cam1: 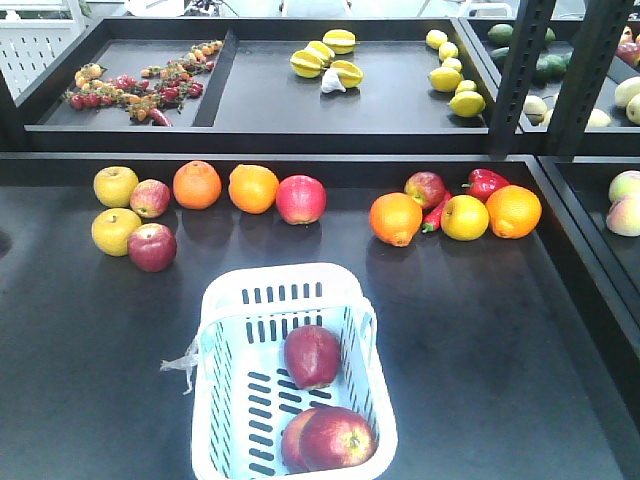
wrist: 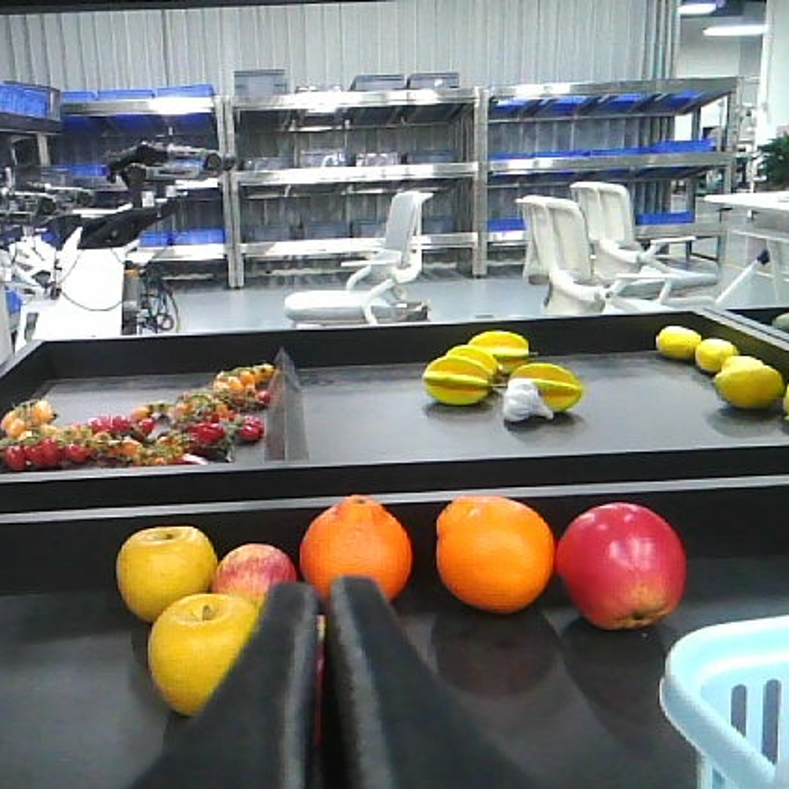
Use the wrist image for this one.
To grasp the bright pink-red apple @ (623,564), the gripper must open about 9.3 centimeters.
